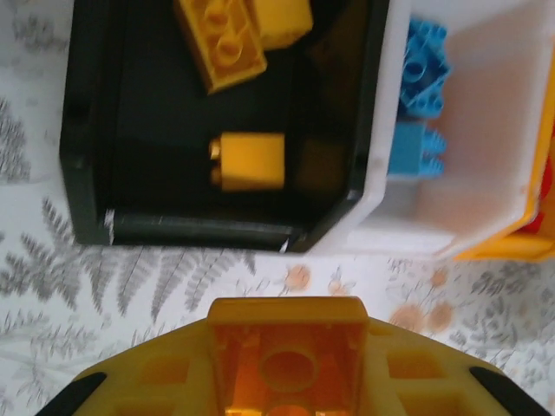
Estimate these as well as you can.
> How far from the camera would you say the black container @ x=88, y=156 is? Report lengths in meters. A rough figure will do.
0.11
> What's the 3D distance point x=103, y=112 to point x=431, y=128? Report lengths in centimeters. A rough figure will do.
23
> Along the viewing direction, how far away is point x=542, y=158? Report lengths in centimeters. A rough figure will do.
20
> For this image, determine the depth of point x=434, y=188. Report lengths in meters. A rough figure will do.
0.26
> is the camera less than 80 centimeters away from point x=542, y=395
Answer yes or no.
Yes
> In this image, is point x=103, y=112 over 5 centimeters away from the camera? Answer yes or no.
Yes
